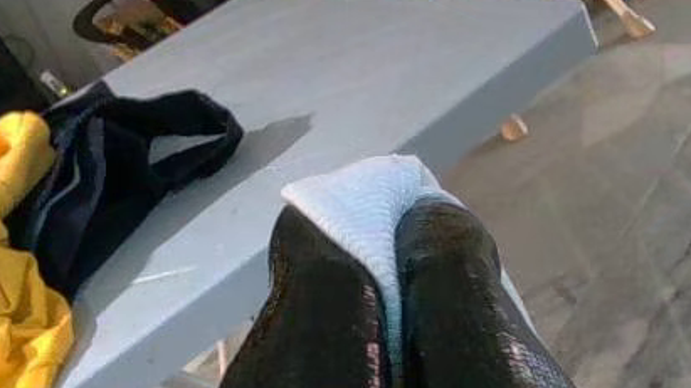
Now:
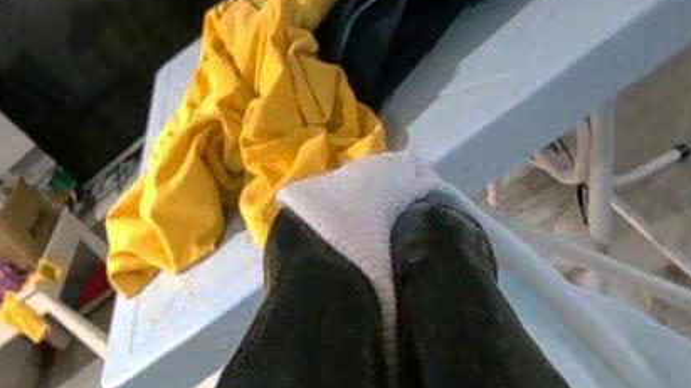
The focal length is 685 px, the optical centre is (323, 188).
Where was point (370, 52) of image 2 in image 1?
[65, 240]
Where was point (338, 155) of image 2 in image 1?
[22, 348]
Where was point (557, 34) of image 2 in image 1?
[237, 231]
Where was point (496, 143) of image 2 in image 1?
[177, 335]
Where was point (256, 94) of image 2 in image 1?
out of view
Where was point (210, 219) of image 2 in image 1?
out of view
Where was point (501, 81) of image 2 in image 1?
[186, 274]
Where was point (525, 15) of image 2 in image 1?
[215, 209]
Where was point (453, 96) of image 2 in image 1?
[142, 286]
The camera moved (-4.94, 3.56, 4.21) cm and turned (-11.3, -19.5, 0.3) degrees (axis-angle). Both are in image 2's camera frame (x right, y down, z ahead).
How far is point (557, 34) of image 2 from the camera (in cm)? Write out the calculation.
In image 1: (237, 231)
Lens distortion: small
Corrected for the turn = (237, 231) rotated by (11.3, 19.5, -0.3) degrees = (474, 93)
Parallax in x = 474 - 557 = -83 px
Pixels from centre = 474 - 323 = 151 px
Depth = (focal length * move right - pixels from centre * move ahead) / parallax = (685 * (-4.94) - 151 * 4.21) / (-83) = (-3383.9 - 635.71) / (-83) = -4019.61 / (-83) = 48.4 cm
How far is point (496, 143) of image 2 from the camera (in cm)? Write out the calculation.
In image 1: (177, 335)
Lens distortion: small
Corrected for the turn = (177, 335) rotated by (11.3, 19.5, -0.3) degrees = (415, 196)
Parallax in x = 415 - 496 = -81 px
Pixels from centre = 415 - 323 = 92 px
Depth = (focal length * move right - pixels from centre * move ahead) / parallax = (685 * (-4.94) - 92 * 4.21) / (-81) = (-3383.9 - 387.32) / (-81) = -3771.22 / (-81) = 46.6 cm
